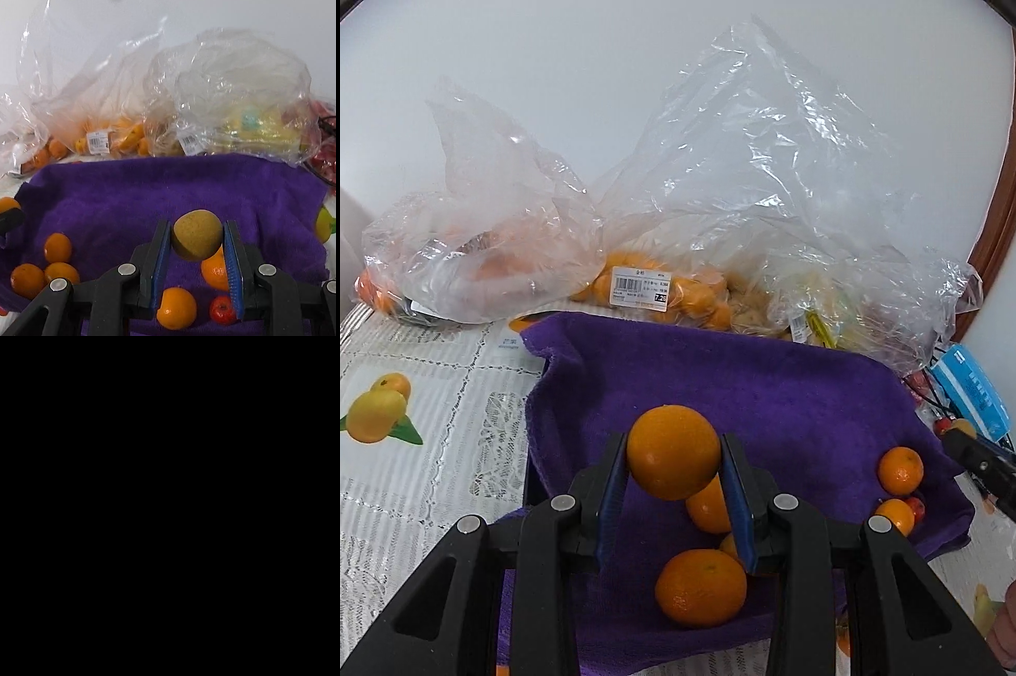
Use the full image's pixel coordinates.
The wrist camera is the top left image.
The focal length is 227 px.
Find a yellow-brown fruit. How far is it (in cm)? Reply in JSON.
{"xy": [197, 239], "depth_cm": 10.5}
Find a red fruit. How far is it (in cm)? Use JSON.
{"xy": [222, 310], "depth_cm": 14.0}
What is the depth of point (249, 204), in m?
0.234
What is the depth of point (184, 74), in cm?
13.8
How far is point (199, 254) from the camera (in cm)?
10.5
